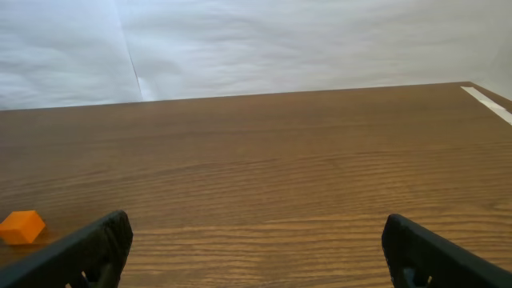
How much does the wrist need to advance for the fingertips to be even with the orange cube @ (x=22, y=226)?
13.5 centimeters
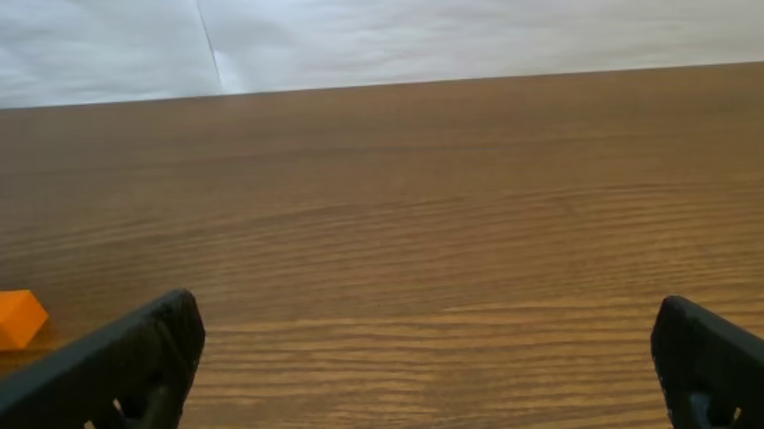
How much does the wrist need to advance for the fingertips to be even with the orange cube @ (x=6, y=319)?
13.5 centimeters
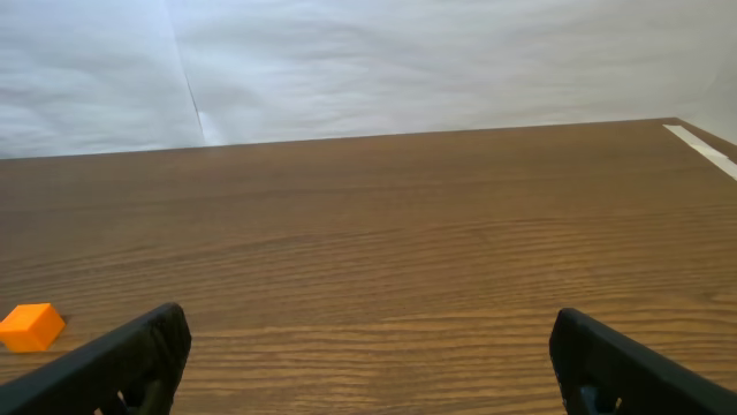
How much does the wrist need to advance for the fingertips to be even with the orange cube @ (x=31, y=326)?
13.5 centimeters
